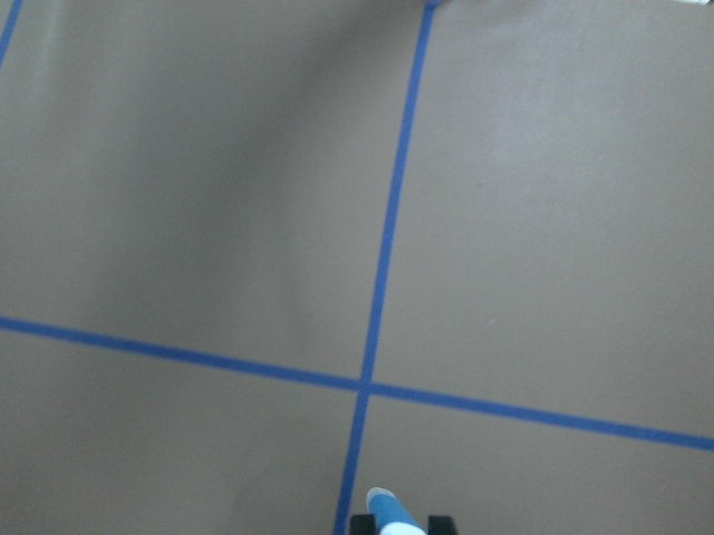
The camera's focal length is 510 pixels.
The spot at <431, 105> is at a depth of 0.470 m.
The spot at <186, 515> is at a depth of 0.404 m.
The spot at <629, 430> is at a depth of 0.409 m.
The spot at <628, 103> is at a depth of 0.468 m.
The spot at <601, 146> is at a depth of 0.459 m.
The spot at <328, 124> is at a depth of 0.470 m.
